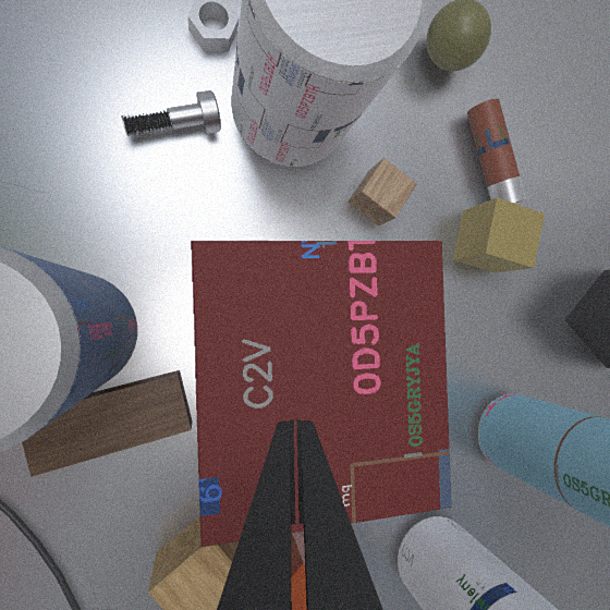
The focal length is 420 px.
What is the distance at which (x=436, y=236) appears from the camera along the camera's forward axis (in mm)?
292

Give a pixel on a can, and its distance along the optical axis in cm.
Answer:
(56, 341), 12.7 cm

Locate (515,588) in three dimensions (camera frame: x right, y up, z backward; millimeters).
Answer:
(105, -142, -210)

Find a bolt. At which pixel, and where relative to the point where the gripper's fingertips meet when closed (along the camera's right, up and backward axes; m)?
[179,117], offset (-0.068, 0.138, -0.126)

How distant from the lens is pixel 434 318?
21.4 centimetres

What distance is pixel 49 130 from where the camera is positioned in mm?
238

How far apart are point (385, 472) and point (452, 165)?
0.21m

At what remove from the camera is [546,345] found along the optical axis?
311 mm

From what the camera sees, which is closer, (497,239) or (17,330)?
(17,330)

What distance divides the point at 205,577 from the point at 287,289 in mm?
155

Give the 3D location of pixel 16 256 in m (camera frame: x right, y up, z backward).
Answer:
(-0.087, 0.015, -0.128)

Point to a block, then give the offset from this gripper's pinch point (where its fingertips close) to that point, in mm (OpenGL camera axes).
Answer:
(111, 423), offset (-101, -31, -113)

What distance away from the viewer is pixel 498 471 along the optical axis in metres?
0.30

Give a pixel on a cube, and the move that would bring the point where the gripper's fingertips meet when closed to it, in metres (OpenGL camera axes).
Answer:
[191, 572], offset (-0.055, -0.104, -0.103)

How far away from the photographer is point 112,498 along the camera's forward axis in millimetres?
243

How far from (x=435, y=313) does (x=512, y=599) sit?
0.467 feet

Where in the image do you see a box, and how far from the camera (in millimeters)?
(324, 366), 201 millimeters

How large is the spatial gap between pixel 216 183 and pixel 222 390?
0.13 metres

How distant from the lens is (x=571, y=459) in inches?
8.62

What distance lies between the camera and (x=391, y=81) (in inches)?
11.23

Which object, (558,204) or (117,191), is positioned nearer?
(117,191)

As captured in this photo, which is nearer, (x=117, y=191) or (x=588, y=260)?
(x=117, y=191)
